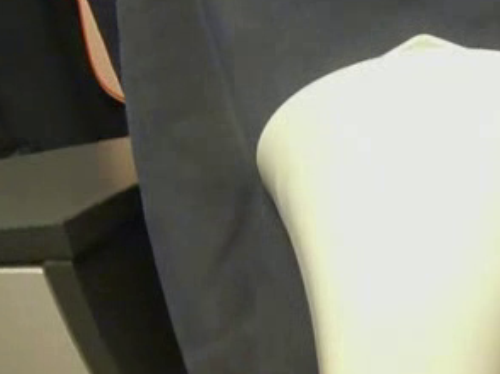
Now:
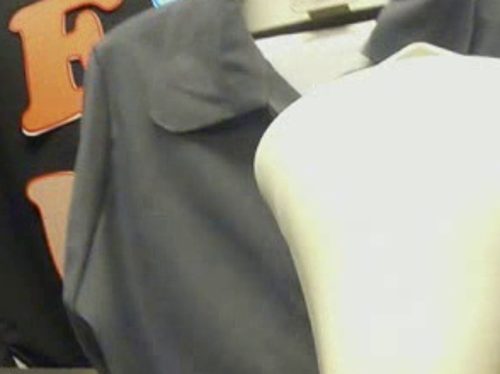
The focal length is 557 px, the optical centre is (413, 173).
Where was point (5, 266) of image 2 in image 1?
[40, 83]
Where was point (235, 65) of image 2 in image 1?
out of view
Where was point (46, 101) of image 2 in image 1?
out of view
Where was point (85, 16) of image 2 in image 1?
out of view
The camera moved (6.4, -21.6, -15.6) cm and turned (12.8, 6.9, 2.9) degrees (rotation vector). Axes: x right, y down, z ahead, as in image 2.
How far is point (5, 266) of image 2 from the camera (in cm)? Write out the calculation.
Match in image 1: (40, 83)
Lens distortion: too large to triangulate
Depth ≈ 103.7 cm
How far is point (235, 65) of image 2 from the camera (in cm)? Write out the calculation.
Match in image 1: out of view, so can't triangulate
Depth ≈ 36.4 cm
